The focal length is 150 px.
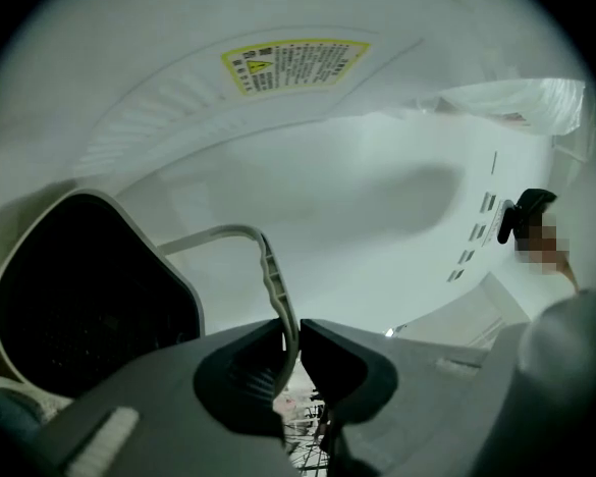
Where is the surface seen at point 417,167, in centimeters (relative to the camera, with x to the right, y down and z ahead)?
(25.8, -15.4, 27.1)

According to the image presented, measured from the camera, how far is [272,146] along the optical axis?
0.235m

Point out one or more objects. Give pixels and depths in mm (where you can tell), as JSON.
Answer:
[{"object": "handle", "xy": [275, 277], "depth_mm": 108}, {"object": "container", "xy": [84, 296]}]

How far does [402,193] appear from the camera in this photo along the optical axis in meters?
0.300

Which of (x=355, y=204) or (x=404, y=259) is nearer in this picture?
(x=355, y=204)

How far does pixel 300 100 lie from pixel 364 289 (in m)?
0.512

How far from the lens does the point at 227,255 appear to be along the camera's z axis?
1.107 ft

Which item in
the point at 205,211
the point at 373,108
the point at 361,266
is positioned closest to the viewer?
the point at 373,108

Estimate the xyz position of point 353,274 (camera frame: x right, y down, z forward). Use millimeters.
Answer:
(156, 102, 415)

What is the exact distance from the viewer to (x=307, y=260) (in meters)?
0.369

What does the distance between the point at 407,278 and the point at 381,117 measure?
49.2cm

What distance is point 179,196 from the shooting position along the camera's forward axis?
0.844ft

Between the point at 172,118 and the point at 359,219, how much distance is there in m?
0.404

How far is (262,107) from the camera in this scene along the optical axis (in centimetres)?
19.8

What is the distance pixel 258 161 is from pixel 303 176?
8.3 cm

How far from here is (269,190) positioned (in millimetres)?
274

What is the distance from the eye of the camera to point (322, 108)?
20.8cm

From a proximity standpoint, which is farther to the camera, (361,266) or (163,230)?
(361,266)
